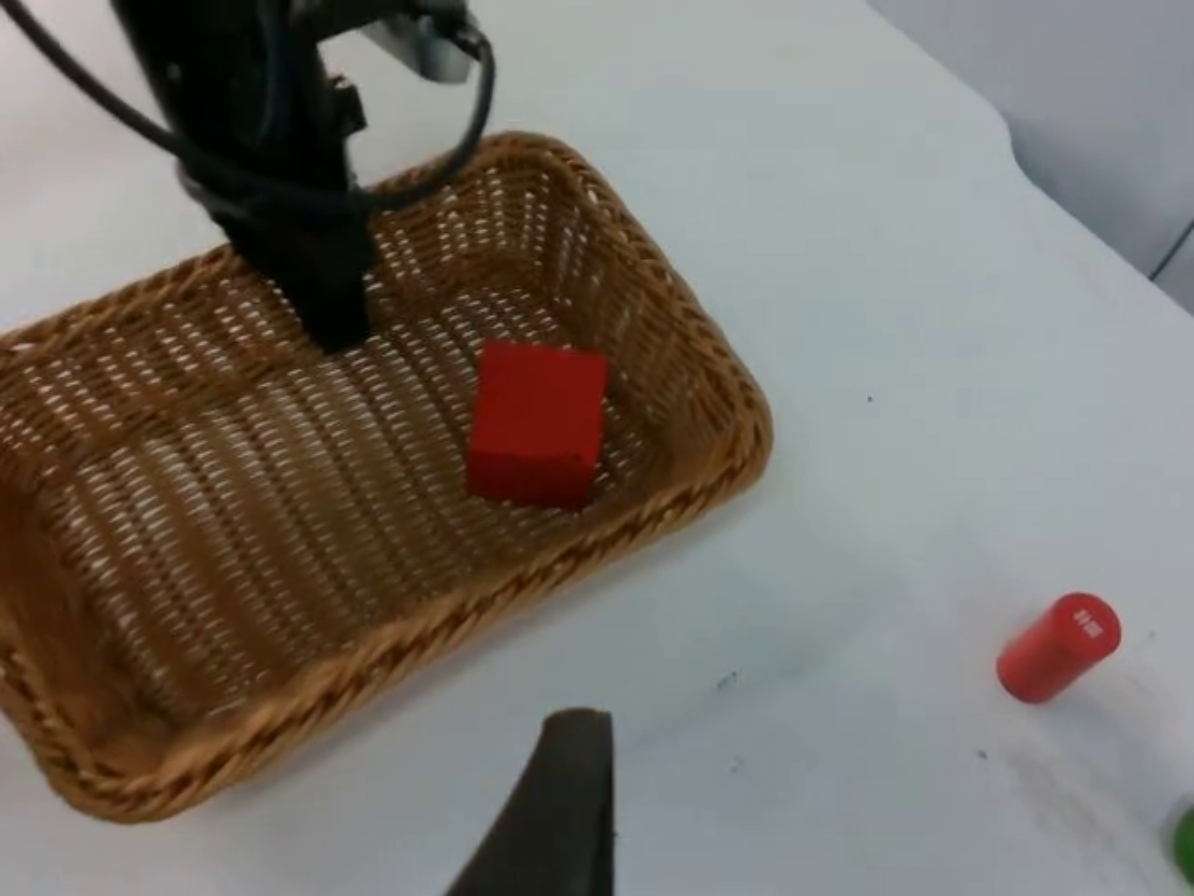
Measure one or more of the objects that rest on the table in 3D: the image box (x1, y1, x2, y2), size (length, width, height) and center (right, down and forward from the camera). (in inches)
red cylinder: [996, 594, 1121, 704], [1.1, 1.1, 2.4], [7.6, 3.5, 19.0] in

